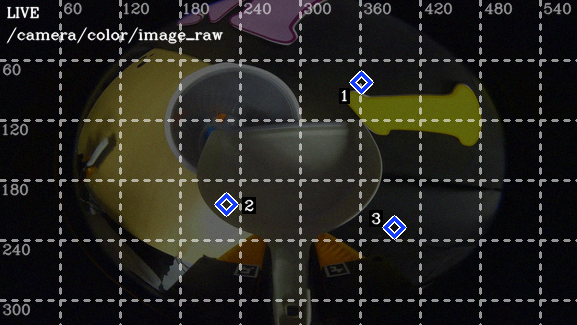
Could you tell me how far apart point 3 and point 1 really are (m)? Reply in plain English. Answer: From point 3 to point 1 it is 0.561m.
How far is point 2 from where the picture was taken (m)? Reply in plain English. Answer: Along the camera's viewing axis, point 2 is 0.141m out.
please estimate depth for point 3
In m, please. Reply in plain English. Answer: From where the picture was taken, point 3 is about 0.400m away.
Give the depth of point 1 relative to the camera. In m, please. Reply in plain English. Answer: The camera depth at point 1 is 0.189m.
